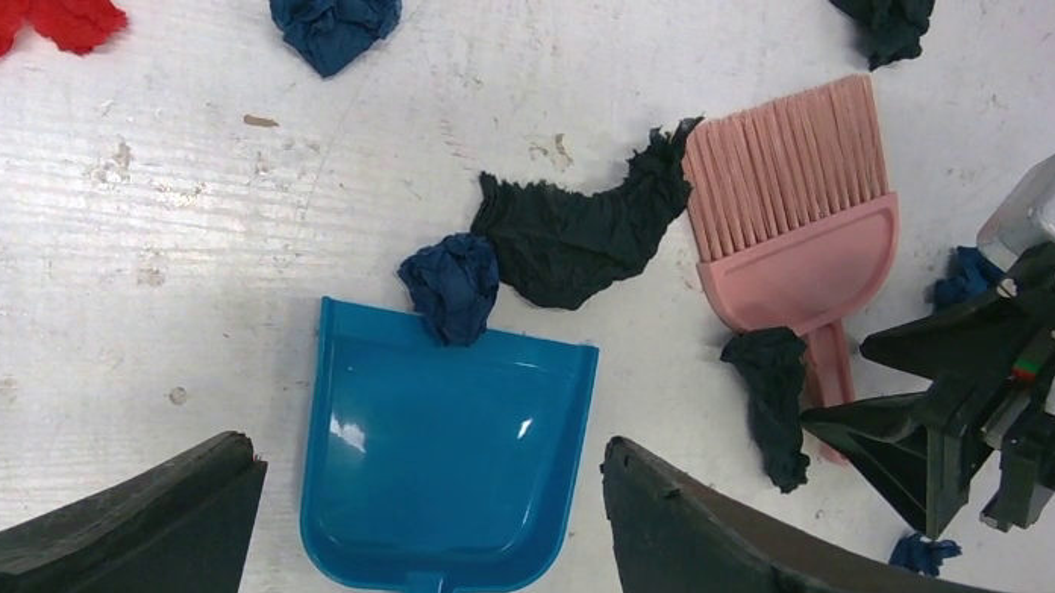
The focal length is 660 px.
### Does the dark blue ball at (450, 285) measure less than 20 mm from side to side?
No

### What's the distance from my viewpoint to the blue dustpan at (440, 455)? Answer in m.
0.289 m

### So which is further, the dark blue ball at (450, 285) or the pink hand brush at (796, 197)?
The pink hand brush

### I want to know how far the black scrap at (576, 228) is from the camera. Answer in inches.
10.5 in

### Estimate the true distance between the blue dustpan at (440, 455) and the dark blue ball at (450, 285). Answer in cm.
7.6 cm

